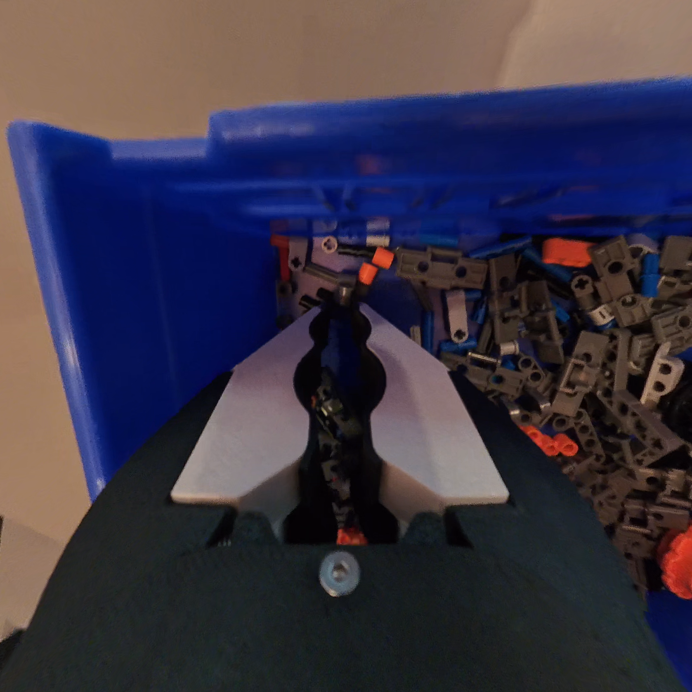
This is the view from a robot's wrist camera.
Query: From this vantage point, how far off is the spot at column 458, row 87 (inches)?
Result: 5.2 inches
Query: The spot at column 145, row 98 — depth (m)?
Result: 0.142 metres
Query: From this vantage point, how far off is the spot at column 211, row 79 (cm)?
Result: 13.8 centimetres
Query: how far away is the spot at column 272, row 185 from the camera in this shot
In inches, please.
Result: 3.0 inches
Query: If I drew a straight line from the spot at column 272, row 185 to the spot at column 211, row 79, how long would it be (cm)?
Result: 10.5 centimetres
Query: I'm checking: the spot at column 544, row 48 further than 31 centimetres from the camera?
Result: no
